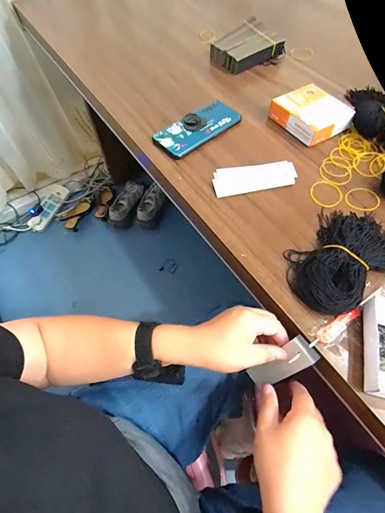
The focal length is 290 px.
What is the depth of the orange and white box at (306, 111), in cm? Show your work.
Opposite edges: (281, 95), (339, 133)
Real size ≈ 12.4 cm
Size in pixels = √((339 − 281)² + (133 − 95)²) = 69 px
Distance = focal length × real size / size in pixels = 290 × 12.4 / 69 = 52.1 cm
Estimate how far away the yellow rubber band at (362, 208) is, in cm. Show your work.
Opposite edges: (344, 195), (380, 204)
Real size ≈ 5.5 cm
Size in pixels = √((380 − 344)² + (204 − 195)²) = 37 px
Distance = focal length × real size / size in pixels = 290 × 5.5 / 37 = 43.1 cm
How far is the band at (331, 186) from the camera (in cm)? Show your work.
Opposite edges: (309, 194), (342, 194)
Real size ≈ 5.1 cm
Size in pixels = 342 − 309 = 33 px
Distance = focal length × real size / size in pixels = 290 × 5.1 / 33 = 44.8 cm
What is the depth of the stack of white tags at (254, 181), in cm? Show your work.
Opposite edges: (212, 185), (295, 171)
Real size ≈ 13.4 cm
Size in pixels = √((295 − 212)² + (185 − 171)²) = 84 px
Distance = focal length × real size / size in pixels = 290 × 13.4 / 84 = 46.3 cm
